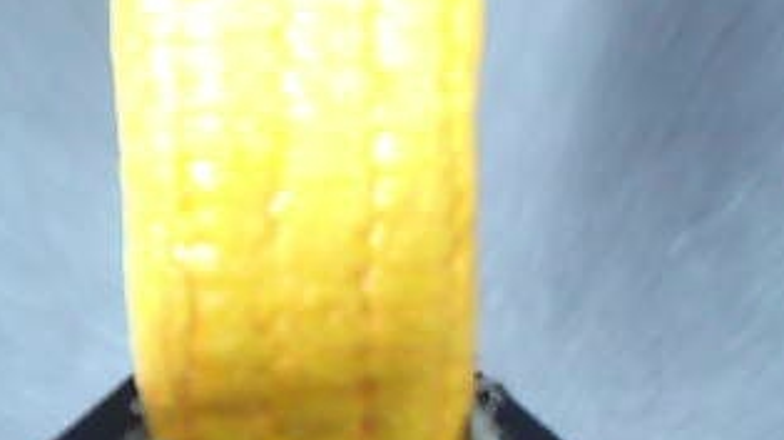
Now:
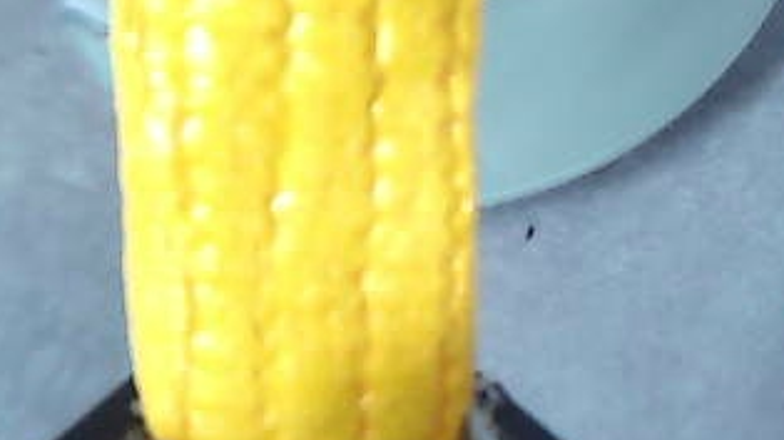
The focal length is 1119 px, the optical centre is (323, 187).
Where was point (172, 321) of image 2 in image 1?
moved
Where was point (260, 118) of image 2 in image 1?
moved
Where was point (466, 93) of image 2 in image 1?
moved
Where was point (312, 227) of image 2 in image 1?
moved
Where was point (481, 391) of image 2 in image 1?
on the gripper
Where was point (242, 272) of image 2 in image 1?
moved
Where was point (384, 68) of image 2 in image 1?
moved
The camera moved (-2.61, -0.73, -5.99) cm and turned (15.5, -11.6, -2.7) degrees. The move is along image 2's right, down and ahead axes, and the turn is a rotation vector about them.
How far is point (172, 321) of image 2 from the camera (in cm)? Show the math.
Same point in image 1: it moved, so can't triangulate
Depth ≈ 10.7 cm
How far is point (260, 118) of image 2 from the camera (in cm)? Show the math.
Same point in image 1: it moved, so can't triangulate
Depth ≈ 10.3 cm
